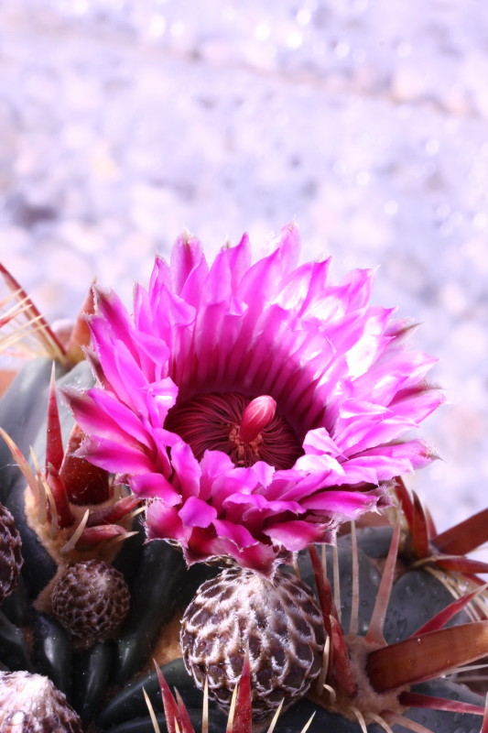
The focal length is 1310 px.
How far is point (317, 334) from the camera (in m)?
0.15
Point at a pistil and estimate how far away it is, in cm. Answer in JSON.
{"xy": [256, 418], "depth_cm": 15.3}
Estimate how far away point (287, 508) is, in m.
0.14
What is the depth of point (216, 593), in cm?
15.0
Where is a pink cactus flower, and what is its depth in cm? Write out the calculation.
Location: (252, 400)
Opposite edges: (70, 392), (428, 414)
Apparent size = √((428 − 70)² + (414 − 392)²) = 359 px
Real size ≈ 4.0 cm
Distance = focal length × real size ÷ apparent size = 1310 × 4.0 ÷ 359 = 14.6 cm
